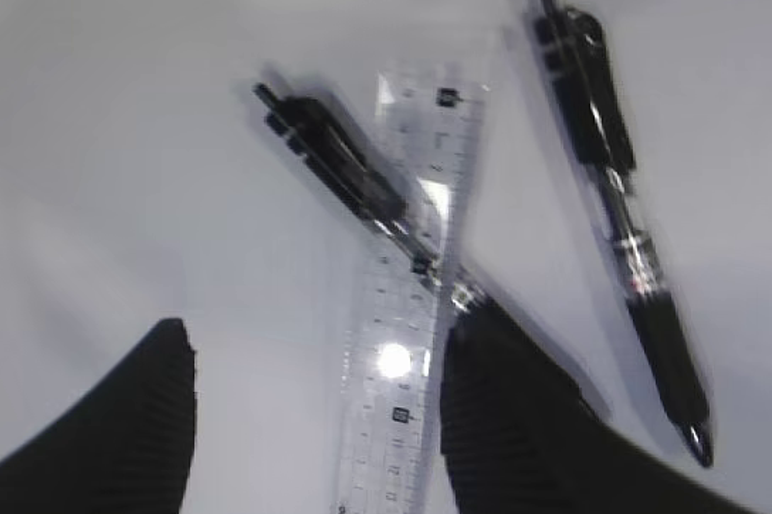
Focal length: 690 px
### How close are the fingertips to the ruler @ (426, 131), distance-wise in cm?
9 centimeters

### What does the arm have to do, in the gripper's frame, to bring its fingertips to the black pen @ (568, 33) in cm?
7 centimeters right, 3 centimeters up and 8 centimeters forward

